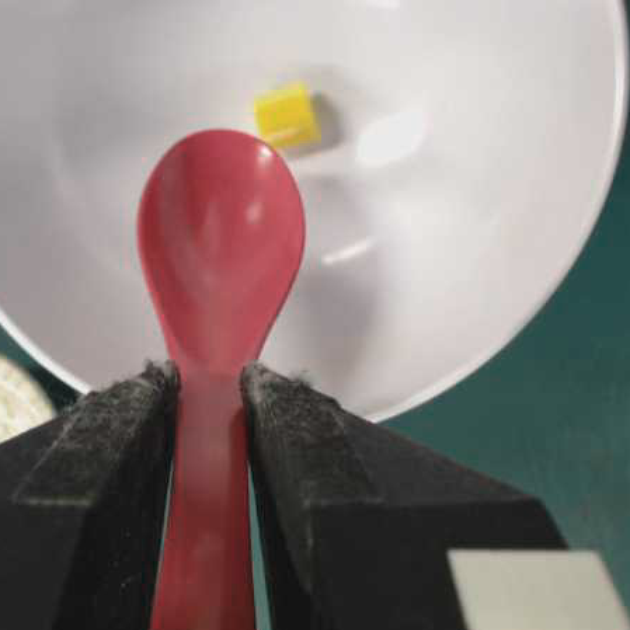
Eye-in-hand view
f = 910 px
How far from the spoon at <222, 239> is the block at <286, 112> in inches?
2.4
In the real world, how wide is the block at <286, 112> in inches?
0.6
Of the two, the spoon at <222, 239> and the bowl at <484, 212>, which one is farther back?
bowl
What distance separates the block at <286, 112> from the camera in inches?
9.2
